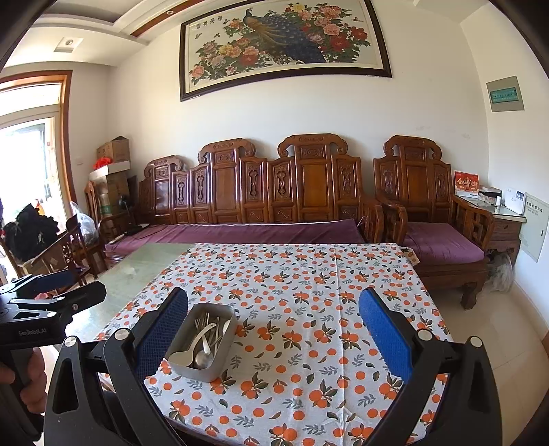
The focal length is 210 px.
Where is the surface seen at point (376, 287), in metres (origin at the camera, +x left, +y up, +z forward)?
(-0.325, -0.177, 0.598)

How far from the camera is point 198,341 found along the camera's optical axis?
17.65 inches

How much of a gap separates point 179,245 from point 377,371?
1040mm

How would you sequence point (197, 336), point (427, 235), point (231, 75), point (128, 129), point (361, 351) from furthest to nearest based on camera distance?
point (128, 129) > point (231, 75) > point (427, 235) > point (197, 336) > point (361, 351)

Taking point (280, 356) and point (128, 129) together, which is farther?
point (128, 129)

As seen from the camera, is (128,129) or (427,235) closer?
(427,235)

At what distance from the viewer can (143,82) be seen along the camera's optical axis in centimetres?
153.2

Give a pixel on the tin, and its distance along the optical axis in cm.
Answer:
(219, 369), 37.1 cm

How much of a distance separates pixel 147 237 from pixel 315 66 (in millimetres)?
1925

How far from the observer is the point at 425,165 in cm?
125.5

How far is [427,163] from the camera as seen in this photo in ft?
4.093

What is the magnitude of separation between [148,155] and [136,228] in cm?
77.5

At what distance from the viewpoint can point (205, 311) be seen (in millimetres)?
534

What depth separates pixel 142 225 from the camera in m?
1.830

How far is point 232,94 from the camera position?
4.817 ft

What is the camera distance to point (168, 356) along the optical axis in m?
0.372

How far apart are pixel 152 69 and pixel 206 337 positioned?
2.480 meters

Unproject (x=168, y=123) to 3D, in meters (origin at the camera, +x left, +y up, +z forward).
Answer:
(1.015, 1.044, 1.665)
